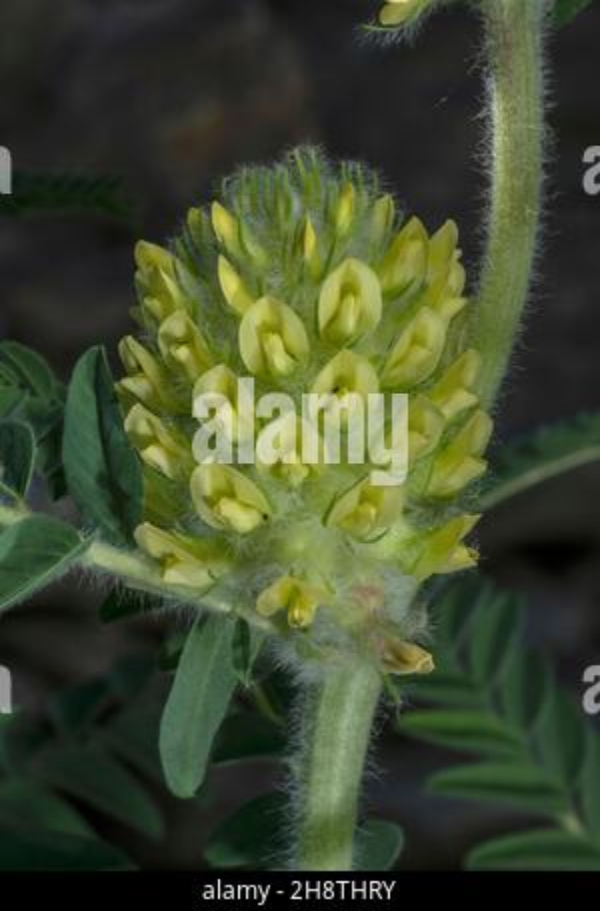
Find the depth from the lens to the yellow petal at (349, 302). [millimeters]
357

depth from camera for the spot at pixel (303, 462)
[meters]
0.358

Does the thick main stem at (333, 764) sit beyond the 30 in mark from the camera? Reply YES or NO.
NO

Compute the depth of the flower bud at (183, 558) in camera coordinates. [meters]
0.358

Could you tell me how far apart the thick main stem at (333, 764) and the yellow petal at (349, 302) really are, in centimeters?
6.6

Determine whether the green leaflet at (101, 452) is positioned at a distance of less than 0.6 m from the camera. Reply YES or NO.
YES

